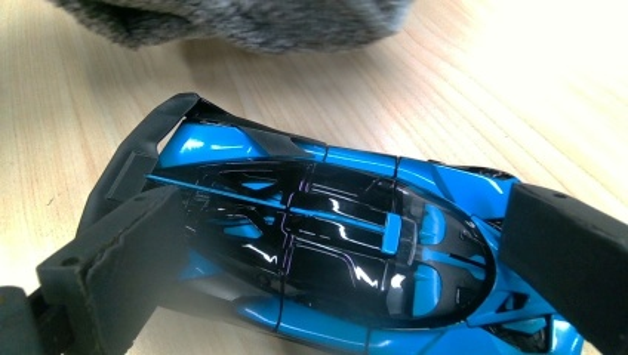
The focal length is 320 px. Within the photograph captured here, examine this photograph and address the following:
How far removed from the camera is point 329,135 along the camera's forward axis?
0.144m

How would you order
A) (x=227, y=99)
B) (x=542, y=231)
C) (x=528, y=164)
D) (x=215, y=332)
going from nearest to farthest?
1. (x=542, y=231)
2. (x=215, y=332)
3. (x=528, y=164)
4. (x=227, y=99)

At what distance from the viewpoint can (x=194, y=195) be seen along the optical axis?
0.325 feet

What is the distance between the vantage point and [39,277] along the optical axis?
49 mm

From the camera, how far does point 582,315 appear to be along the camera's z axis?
62 millimetres

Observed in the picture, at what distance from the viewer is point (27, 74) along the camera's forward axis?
0.563 ft

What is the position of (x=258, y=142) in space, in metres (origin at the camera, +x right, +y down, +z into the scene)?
(-0.019, -0.012, 0.109)

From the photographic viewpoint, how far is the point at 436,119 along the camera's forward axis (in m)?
0.146

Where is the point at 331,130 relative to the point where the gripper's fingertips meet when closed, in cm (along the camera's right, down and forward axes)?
(-0.1, -2.7, 3.3)

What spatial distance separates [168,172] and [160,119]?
0.019 m

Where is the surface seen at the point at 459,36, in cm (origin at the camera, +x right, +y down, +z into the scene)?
(7.8, -7.5, 17.1)

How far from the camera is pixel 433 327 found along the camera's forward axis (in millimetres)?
85

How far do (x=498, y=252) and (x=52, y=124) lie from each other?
0.641 feet

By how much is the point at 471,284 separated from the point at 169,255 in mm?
80

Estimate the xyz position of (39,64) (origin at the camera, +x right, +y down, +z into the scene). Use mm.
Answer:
(-150, -62, 175)

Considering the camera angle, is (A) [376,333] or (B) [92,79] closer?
(A) [376,333]

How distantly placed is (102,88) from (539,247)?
194 millimetres

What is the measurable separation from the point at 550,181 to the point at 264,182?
0.115m

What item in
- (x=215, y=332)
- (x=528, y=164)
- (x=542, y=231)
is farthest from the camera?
(x=528, y=164)

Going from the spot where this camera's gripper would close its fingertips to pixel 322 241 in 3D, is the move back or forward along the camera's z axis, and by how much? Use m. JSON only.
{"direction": "back", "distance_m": 0.025}

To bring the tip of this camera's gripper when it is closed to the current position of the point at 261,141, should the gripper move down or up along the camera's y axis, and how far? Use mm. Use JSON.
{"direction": "up", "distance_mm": 19}

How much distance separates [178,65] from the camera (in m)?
0.169

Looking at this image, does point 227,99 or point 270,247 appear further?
point 227,99

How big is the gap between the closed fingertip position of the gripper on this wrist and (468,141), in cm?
6.8

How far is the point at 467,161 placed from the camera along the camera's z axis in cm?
13.5

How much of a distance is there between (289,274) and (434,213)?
4.8cm

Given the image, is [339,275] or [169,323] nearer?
[339,275]
